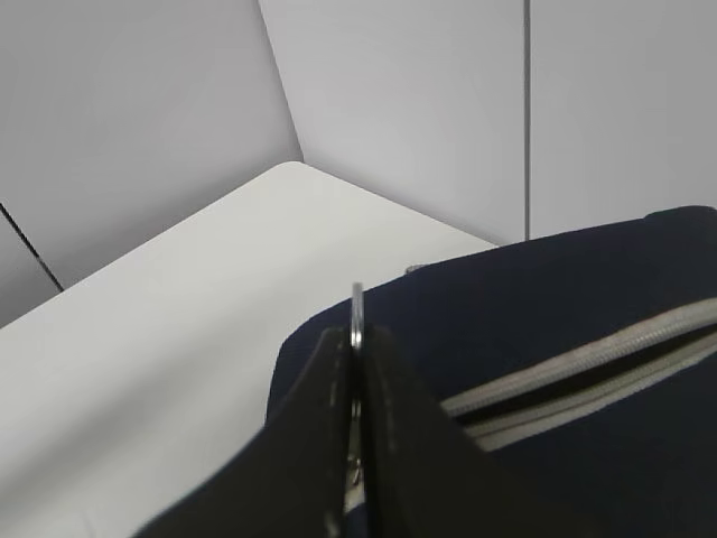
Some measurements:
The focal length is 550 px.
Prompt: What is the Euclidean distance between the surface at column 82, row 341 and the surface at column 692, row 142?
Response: 58.9 cm.

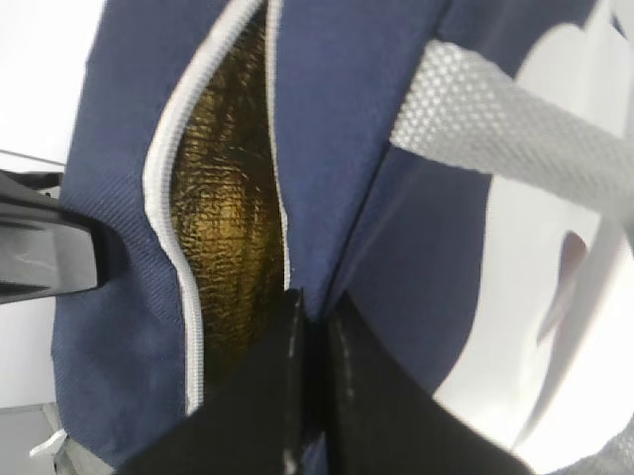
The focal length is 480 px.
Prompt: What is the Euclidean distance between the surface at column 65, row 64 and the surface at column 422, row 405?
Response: 75.5 cm.

